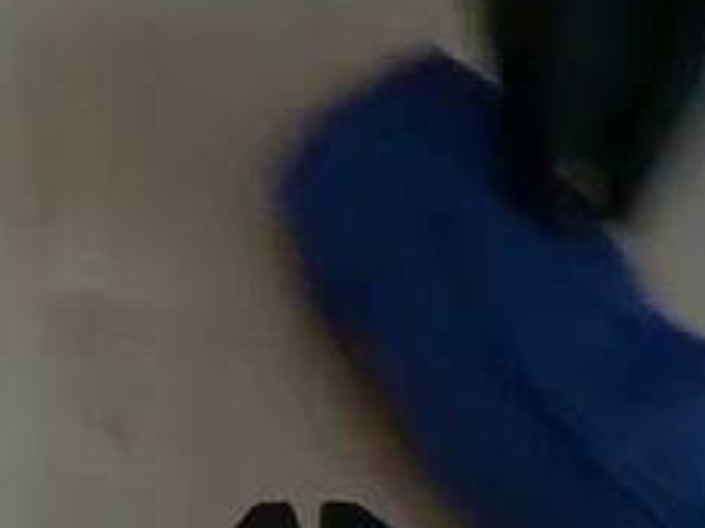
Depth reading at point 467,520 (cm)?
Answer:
18.1
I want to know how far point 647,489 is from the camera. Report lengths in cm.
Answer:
15.2
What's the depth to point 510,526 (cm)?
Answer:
16.2
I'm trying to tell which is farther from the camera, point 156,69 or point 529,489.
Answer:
point 156,69
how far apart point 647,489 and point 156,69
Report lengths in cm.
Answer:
11.9
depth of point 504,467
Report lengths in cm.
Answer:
16.0
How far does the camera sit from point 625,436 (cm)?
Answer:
15.5
